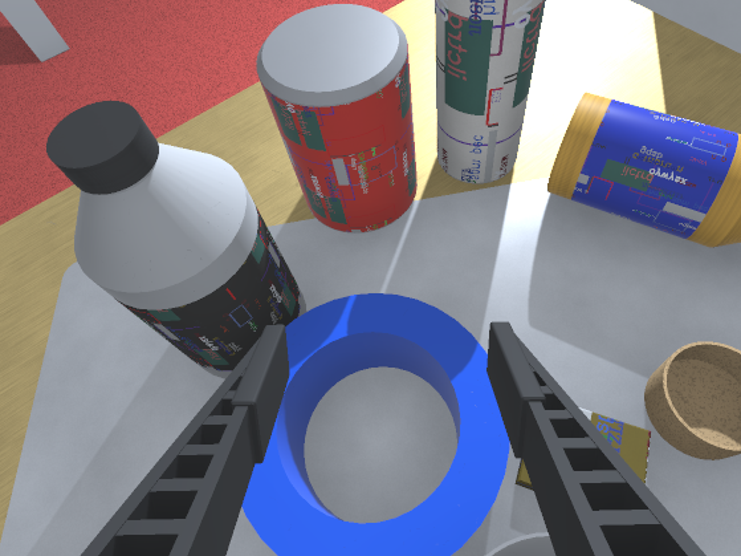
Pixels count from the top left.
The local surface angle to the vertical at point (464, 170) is 0 deg.
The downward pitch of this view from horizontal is 60 deg.
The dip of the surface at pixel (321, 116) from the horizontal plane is 90 deg.
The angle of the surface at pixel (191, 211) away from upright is 36 deg.
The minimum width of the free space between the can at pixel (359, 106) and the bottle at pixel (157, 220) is 4.0 centimeters.
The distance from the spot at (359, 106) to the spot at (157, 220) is 10.1 centimeters.
